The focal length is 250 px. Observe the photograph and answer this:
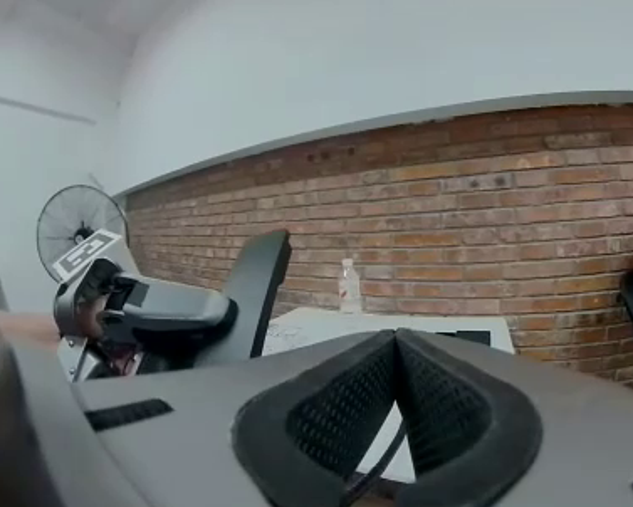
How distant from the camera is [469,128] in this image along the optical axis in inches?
26.12

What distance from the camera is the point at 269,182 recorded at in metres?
1.188

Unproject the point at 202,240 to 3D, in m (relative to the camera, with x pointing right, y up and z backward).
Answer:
(-0.685, 0.060, -1.557)

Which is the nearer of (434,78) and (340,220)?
(434,78)

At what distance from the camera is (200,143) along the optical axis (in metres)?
1.266

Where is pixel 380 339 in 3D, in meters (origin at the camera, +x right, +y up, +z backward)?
(0.025, -0.037, -0.104)

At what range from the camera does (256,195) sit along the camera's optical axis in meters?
1.248

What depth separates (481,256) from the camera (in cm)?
70.4

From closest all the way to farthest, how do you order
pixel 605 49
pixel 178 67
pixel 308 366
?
pixel 308 366, pixel 605 49, pixel 178 67

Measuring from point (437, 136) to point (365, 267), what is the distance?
547 millimetres

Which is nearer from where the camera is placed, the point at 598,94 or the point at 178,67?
the point at 598,94

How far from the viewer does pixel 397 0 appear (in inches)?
23.99

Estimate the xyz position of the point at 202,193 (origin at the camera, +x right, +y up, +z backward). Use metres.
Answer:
(-0.697, 0.334, -1.527)

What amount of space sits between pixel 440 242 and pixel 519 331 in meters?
0.408

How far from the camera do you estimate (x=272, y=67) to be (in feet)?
3.114

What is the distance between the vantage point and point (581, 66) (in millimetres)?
325

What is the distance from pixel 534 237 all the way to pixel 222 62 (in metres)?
1.634

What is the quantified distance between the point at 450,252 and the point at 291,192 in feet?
2.334

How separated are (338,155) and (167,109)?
4.348 ft

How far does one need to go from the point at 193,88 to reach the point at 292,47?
29.58 inches

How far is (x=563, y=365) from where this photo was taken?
22.77 inches

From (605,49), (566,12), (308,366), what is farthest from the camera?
(566,12)

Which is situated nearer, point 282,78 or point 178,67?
point 282,78
